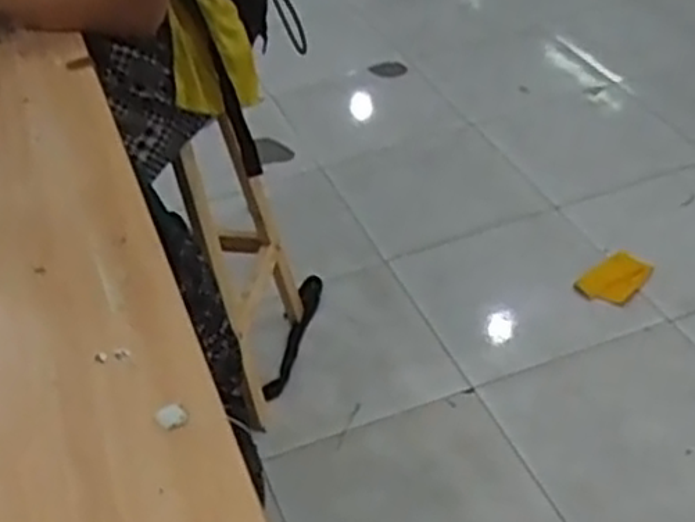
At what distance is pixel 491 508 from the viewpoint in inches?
56.06

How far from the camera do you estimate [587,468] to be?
1430mm

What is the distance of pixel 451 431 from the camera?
153.7cm

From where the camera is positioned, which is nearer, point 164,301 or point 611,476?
point 164,301

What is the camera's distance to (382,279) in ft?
6.21

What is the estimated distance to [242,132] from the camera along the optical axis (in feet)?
4.00

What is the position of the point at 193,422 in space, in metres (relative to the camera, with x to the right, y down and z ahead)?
(-0.097, 0.102, 0.561)

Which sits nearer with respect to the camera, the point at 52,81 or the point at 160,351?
the point at 160,351

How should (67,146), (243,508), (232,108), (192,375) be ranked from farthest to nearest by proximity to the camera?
(232,108)
(67,146)
(192,375)
(243,508)

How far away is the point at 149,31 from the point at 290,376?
2.533 feet

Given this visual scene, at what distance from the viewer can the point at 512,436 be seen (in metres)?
1.51

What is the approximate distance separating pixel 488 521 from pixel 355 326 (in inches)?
19.89

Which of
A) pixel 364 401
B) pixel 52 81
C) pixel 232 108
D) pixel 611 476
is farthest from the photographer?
pixel 364 401

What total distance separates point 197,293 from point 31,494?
0.60 m

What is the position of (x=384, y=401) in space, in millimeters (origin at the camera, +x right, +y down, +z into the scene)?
(66, 253, 1620)

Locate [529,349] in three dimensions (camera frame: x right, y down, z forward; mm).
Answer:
(325, 161, 1653)

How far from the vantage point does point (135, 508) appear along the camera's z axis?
51.2 cm

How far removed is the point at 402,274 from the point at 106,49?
3.029ft

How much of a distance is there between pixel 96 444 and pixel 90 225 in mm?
236

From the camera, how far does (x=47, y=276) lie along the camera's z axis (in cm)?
68.7

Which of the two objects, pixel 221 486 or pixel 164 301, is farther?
pixel 164 301

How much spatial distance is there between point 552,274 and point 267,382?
601mm

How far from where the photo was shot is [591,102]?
233.6 centimetres
